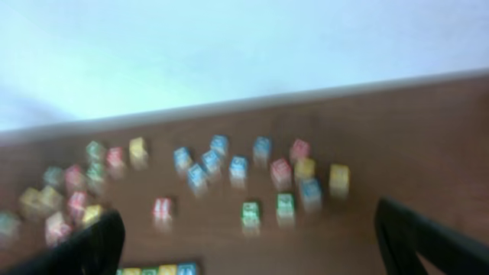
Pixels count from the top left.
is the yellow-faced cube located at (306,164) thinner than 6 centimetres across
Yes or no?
Yes.
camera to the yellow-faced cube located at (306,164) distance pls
Approximately 47.9 centimetres.
